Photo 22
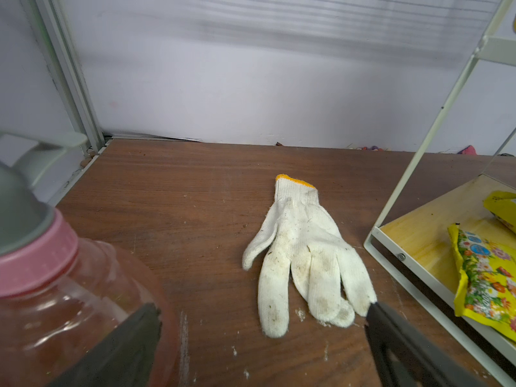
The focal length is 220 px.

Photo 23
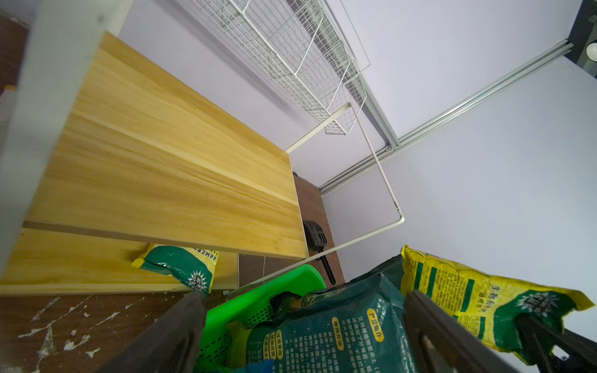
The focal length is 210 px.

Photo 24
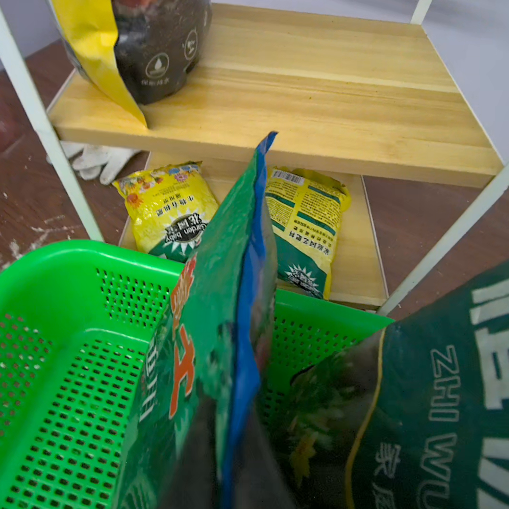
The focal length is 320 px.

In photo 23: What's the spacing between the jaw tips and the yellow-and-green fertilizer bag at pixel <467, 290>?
199 mm

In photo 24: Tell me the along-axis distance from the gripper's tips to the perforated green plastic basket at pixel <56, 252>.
173 mm

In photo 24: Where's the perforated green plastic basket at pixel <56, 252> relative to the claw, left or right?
Left

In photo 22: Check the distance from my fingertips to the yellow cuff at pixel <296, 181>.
246 mm

